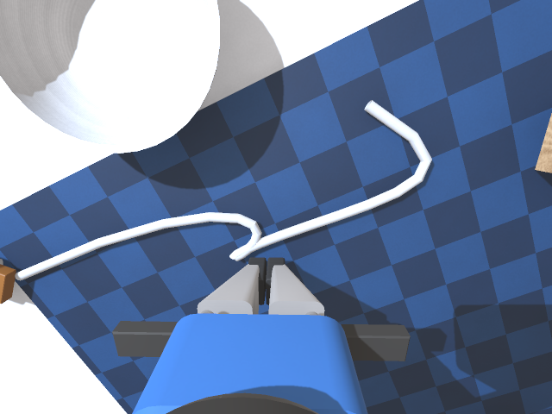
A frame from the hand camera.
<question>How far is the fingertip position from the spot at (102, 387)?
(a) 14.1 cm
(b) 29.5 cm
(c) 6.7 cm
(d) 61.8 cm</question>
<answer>a</answer>
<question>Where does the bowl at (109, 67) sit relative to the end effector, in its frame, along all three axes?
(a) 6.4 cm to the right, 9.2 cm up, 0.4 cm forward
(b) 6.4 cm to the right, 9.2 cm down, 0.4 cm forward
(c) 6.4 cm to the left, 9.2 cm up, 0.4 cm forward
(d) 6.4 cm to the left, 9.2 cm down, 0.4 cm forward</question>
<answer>c</answer>
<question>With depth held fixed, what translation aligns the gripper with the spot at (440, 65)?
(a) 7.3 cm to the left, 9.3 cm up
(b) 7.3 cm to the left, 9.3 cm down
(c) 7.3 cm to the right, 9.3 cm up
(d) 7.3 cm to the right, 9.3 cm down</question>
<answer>c</answer>
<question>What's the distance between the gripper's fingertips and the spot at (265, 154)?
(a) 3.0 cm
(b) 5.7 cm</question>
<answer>b</answer>
